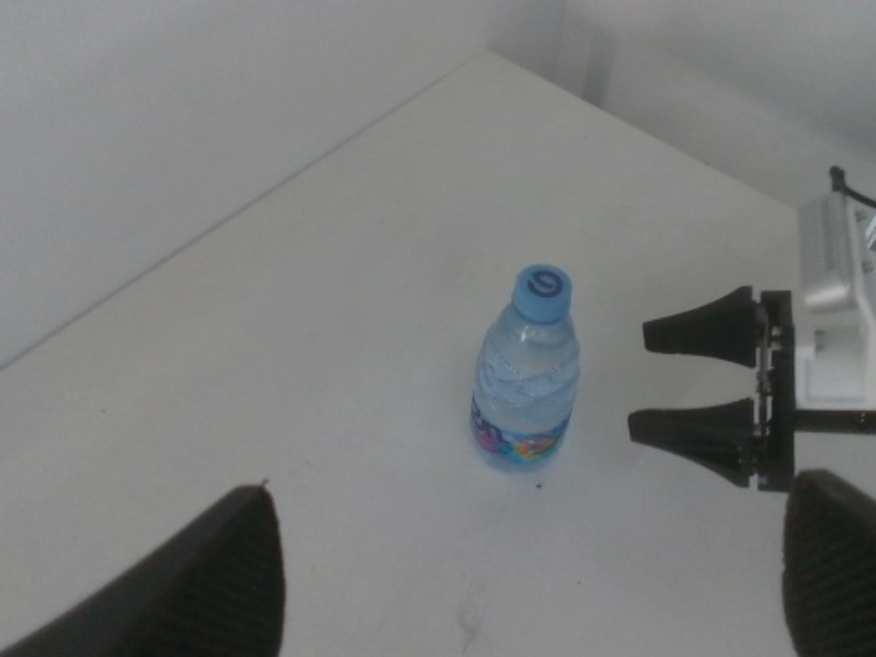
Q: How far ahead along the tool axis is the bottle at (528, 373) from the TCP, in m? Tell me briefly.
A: The gripper's remaining advance to be level with the bottle at (528, 373) is 0.337 m.
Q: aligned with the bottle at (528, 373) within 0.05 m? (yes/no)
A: No.
